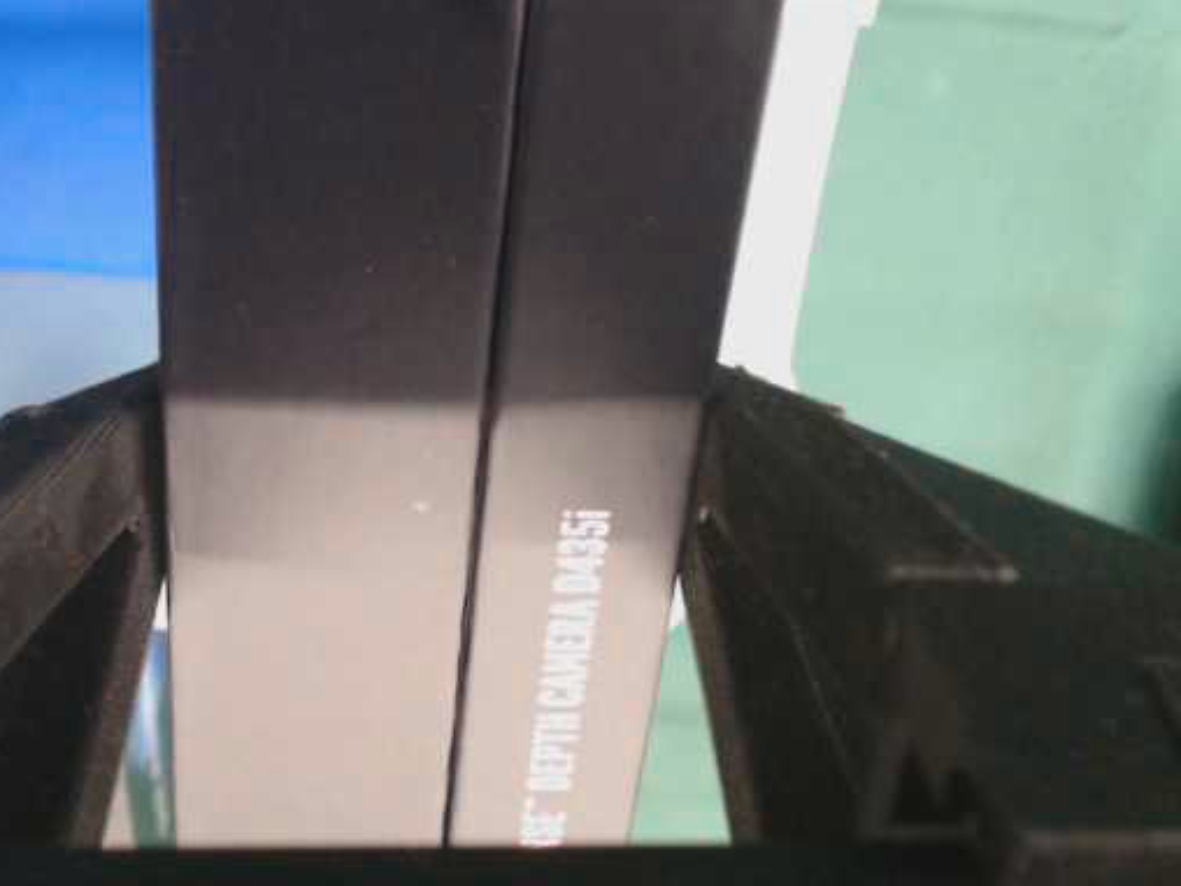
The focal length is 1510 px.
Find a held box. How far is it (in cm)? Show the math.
Pixel: (461, 354)
Opposite edges: (161, 308), (724, 308)
Size in the image = 724 − 161 = 563 px
True size ≈ 4.5 cm
Depth = focal length × true size ÷ size in the image = 1510 × 4.5 ÷ 563 = 12.1 cm
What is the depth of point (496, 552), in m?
0.135
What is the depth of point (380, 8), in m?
0.105
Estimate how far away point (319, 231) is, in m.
0.115
